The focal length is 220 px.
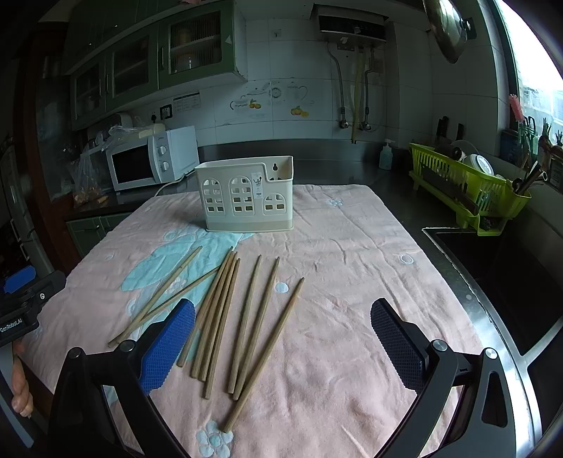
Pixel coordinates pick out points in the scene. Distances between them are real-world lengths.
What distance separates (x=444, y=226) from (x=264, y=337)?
1.848 ft

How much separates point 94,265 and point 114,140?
810 millimetres

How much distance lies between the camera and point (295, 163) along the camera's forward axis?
1078 mm

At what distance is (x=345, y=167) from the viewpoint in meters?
1.00

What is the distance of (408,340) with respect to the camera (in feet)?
0.23

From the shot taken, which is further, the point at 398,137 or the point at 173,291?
the point at 398,137

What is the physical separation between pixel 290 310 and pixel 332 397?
12.9cm

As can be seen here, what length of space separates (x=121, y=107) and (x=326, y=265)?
125.4 centimetres

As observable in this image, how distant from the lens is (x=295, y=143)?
1.12 metres

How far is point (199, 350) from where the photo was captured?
21.9 cm

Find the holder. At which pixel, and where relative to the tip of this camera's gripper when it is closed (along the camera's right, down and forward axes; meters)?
(246, 196), offset (-0.066, -0.121, 0.282)

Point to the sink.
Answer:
[493, 268]

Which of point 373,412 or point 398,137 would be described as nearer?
point 373,412

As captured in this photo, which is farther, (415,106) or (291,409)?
(415,106)

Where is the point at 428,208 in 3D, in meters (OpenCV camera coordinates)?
(0.480, -0.102, 0.581)

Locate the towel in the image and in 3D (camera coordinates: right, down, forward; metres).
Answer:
(352, 275), at (0.113, 0.055, 0.325)

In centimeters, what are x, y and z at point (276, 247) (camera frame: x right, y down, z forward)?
(-0.7, 1.4, 39.4)

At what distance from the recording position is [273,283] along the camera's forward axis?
32.1 cm

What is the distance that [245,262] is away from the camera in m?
0.37

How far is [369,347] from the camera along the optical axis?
21.5 cm
